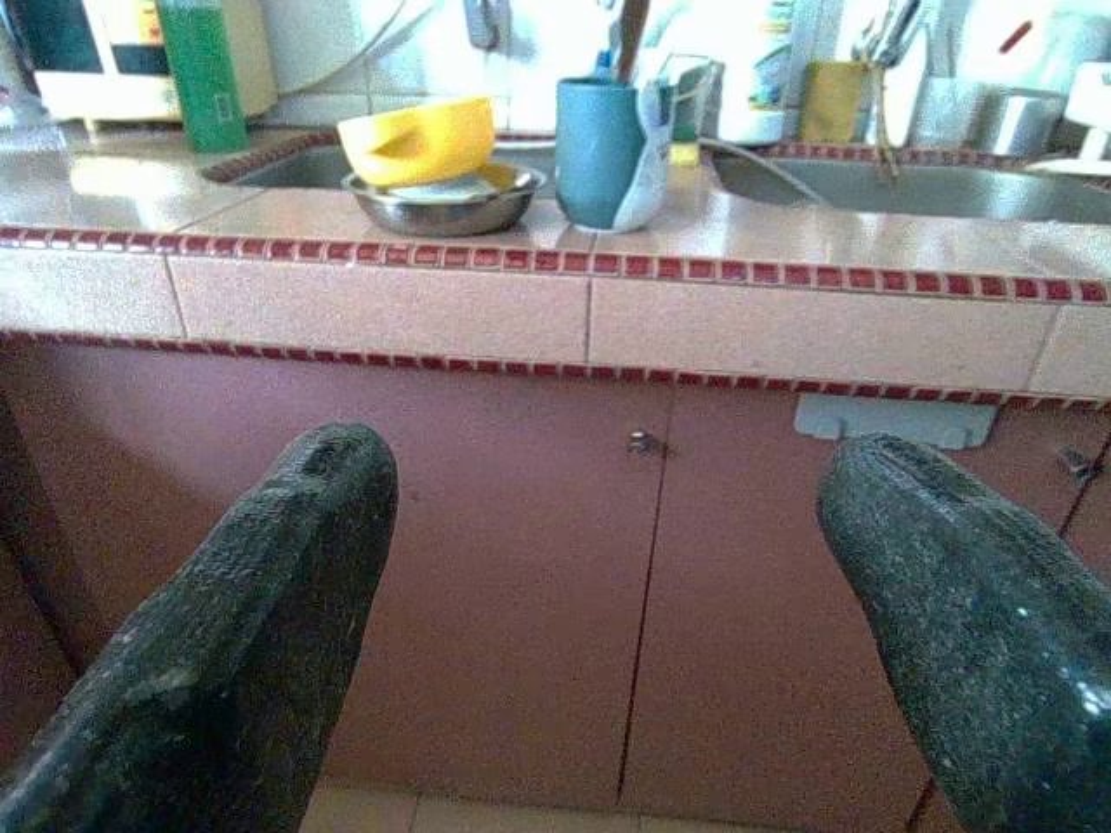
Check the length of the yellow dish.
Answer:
around 10.3 cm
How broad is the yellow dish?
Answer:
around 4.7 cm
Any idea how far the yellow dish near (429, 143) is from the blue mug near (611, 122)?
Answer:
around 11.8 cm
